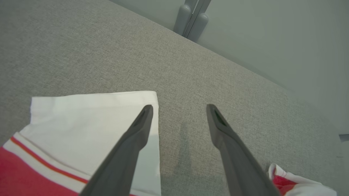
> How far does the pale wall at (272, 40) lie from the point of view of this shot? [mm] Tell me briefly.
The camera is 435 mm from the pale wall at (272, 40).
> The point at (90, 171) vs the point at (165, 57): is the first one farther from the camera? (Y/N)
N.
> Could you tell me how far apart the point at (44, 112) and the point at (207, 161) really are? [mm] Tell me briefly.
~199 mm
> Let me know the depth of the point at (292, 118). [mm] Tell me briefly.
Estimated at 250 mm.
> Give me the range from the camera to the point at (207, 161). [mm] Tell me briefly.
Around 174 mm.
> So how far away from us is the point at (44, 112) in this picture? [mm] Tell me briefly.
It's 143 mm away.
